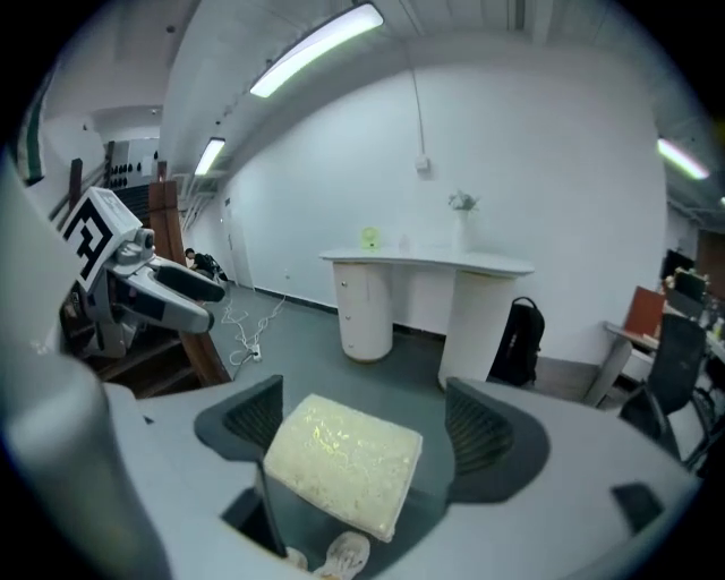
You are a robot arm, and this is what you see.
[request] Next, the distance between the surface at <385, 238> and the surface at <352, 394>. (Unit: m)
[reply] They're about 1.229 meters apart.
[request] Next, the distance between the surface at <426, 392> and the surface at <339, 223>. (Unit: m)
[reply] They're about 1.615 meters apart.
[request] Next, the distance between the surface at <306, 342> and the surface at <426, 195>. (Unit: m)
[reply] They're about 1.699 meters apart.
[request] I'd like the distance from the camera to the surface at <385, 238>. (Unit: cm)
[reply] The camera is 139.9 centimeters from the surface at <385, 238>.
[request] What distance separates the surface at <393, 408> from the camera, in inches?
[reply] Roughly 36.8 inches from the viewpoint.
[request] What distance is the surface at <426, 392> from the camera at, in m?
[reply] Maybe 1.009 meters.
